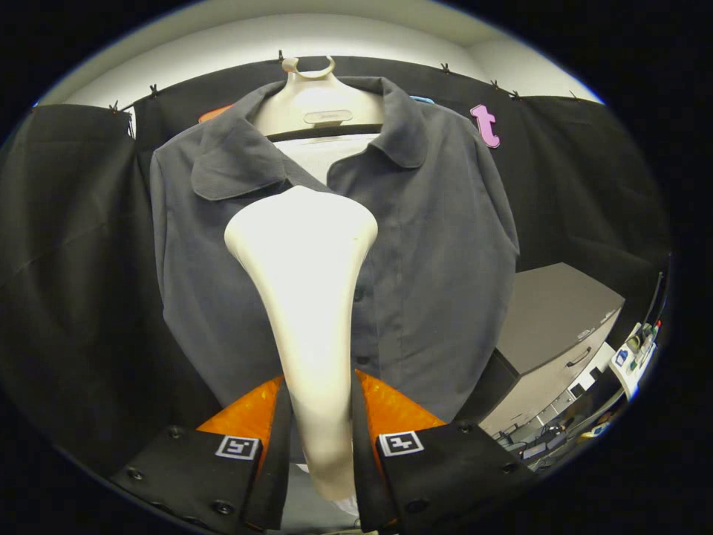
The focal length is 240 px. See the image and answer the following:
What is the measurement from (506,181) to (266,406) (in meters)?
1.449

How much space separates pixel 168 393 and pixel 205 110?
1.358m

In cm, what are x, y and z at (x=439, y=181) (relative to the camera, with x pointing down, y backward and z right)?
(-11.4, -25.8, 10.0)

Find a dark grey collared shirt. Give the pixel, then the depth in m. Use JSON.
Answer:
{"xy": [425, 253], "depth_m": 0.275}

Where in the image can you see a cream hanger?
[317,100]

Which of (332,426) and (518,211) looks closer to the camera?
(332,426)

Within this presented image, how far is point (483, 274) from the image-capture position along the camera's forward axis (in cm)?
30.8

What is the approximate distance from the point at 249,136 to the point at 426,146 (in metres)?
0.189

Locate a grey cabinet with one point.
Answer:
[555, 327]

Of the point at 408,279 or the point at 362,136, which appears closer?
the point at 362,136

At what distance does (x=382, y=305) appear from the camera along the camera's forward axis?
274 millimetres

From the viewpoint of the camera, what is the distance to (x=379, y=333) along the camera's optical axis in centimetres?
28.3

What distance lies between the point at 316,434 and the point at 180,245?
0.783 feet

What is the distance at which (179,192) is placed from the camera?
19.6cm

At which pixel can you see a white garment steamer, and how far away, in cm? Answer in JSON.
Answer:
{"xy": [307, 297], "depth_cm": 11.5}

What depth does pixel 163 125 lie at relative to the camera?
1.920ft

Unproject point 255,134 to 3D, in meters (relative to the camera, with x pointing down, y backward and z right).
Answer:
(-0.144, -0.179, -0.088)

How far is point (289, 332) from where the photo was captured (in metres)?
0.111

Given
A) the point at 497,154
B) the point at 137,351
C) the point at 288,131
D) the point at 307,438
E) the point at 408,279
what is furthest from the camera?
the point at 497,154

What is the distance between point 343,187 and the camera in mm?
224

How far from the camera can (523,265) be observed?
1.260 metres
